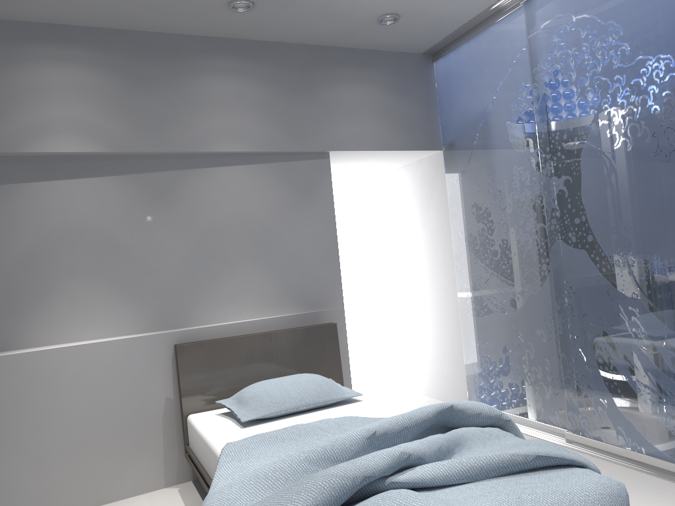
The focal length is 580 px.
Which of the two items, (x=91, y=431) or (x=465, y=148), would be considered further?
(x=465, y=148)

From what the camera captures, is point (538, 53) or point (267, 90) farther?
point (267, 90)

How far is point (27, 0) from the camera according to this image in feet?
10.1

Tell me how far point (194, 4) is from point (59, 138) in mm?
1090

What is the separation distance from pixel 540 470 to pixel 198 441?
1809 millimetres

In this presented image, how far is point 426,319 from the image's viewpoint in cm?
494

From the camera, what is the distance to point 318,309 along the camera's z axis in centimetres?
402

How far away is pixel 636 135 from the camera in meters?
2.91

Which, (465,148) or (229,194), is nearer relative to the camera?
(229,194)

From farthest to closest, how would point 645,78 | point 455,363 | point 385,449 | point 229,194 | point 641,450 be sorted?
1. point 455,363
2. point 229,194
3. point 641,450
4. point 645,78
5. point 385,449

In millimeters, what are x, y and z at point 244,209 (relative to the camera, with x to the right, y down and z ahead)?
(-615, -285, 3855)

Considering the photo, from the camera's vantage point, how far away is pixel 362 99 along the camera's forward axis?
423 centimetres

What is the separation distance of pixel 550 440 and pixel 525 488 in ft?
6.47

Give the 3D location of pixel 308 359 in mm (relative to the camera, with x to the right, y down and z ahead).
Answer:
(-183, 680, 3731)

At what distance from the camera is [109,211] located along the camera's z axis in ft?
11.6

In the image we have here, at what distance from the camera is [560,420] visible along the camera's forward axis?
3.58 m

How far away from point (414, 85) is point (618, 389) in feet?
8.39

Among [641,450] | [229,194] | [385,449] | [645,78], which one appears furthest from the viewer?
[229,194]

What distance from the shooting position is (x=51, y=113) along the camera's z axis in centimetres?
335

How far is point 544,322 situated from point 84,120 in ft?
9.94

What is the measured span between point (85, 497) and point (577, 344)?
2.89 metres

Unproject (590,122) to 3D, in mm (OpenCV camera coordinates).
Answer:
(1368, -708, 3163)

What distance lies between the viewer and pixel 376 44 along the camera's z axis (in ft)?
13.8
